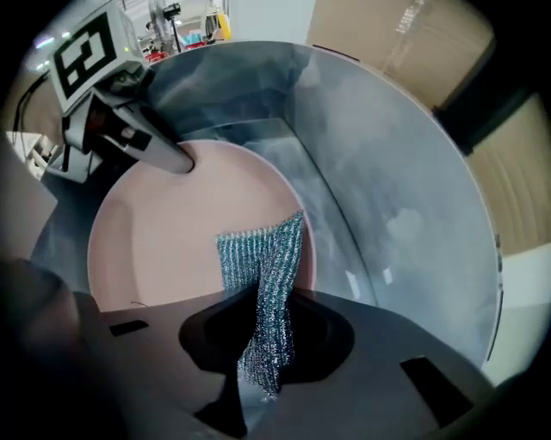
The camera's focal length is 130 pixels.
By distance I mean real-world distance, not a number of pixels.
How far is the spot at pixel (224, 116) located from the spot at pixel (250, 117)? In the real scene, the spot at pixel (224, 116) and the spot at pixel (250, 117) are separated by 43 mm, point to point.
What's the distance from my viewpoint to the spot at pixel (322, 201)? Judging by eye, the spot at pixel (322, 201) is 151 mm from the camera.
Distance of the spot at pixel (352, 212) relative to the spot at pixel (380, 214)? Measured in 3D, the distance from the spot at pixel (380, 214) to the spot at pixel (352, 212) is 34 mm.
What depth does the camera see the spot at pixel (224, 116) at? Looking through the camera, the spot at pixel (224, 116) is about 170 mm away.
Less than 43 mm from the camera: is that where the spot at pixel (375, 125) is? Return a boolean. false
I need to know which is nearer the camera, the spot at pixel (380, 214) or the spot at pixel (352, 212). Between the spot at pixel (352, 212) and the spot at pixel (380, 214), the nearer to the camera turns out to be the spot at pixel (380, 214).
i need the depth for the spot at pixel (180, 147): The camera sees the spot at pixel (180, 147) at a depth of 120 mm.
